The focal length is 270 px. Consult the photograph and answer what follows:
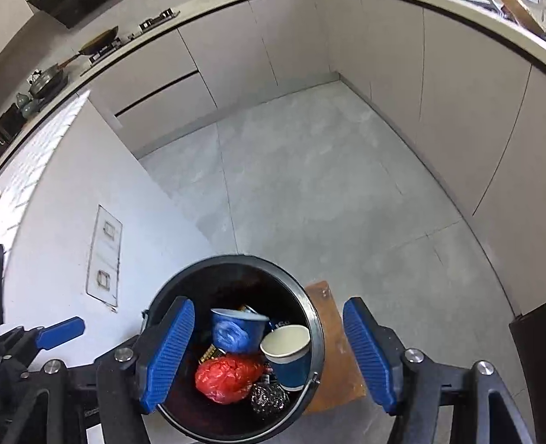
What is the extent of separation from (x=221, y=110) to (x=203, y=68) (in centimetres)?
35.2

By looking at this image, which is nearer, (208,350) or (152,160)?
(208,350)

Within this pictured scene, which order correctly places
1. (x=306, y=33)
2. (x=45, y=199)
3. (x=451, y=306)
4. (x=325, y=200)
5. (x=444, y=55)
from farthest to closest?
(x=306, y=33)
(x=325, y=200)
(x=451, y=306)
(x=444, y=55)
(x=45, y=199)

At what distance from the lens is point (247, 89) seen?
1.624 m

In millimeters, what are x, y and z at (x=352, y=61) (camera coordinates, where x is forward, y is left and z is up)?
(1286, -459, 926)

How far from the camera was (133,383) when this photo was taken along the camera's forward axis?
0.198 ft

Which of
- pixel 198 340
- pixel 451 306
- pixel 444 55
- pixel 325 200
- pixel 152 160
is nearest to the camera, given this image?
pixel 198 340

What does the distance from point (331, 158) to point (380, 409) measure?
3.715 ft

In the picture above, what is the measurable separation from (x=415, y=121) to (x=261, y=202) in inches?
32.24

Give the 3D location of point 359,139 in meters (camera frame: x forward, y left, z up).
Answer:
(1.326, -0.461, 0.443)

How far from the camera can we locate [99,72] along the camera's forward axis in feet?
3.933

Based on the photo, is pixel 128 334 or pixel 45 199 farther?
pixel 128 334

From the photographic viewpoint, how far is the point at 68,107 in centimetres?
43.2

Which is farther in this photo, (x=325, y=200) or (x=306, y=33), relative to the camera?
(x=306, y=33)

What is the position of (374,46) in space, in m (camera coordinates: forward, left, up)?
(0.986, -0.476, 0.826)

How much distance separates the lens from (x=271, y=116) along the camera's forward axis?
162.8cm

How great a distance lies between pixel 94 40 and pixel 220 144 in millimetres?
1211

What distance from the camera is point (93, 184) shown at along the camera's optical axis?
0.438 meters

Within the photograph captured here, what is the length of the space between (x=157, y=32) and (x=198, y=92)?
50.8cm

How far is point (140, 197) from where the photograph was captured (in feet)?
2.077

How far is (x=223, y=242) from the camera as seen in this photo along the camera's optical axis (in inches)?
47.33

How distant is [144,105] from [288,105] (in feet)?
3.155

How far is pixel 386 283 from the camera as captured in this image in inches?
35.80
